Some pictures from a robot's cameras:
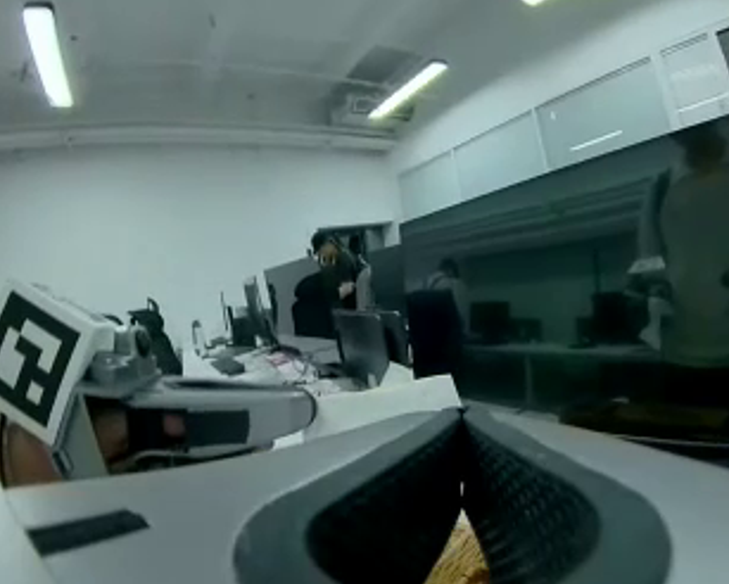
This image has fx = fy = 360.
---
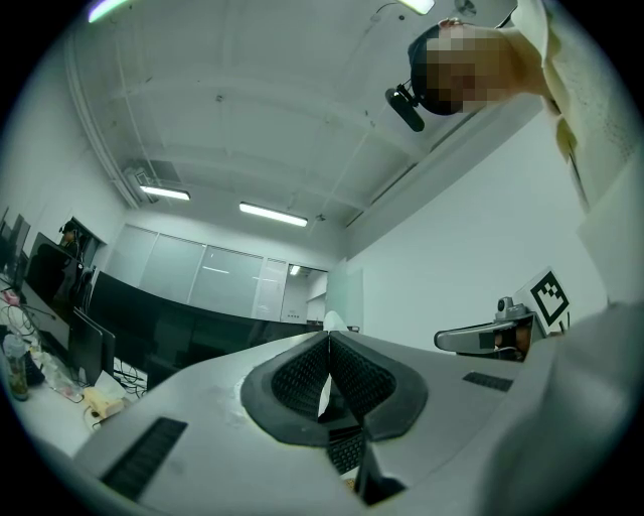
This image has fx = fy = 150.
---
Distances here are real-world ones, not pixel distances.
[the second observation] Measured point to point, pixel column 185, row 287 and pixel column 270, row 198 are 2.4 metres apart.
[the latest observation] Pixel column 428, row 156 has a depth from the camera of 1.7 metres.
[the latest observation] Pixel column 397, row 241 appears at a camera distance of 2.0 metres.
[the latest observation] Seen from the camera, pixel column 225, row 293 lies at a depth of 2.4 metres.
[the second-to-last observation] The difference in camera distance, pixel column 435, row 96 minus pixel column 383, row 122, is -0.7 metres.
